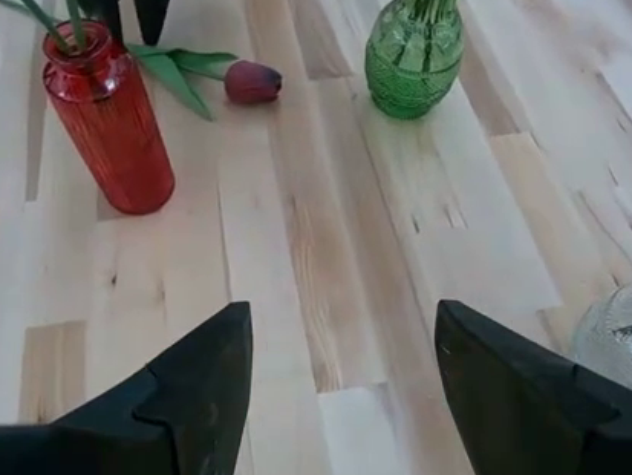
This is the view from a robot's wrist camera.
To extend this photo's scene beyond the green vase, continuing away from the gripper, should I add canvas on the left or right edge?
right
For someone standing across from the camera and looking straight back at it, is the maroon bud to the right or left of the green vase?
right
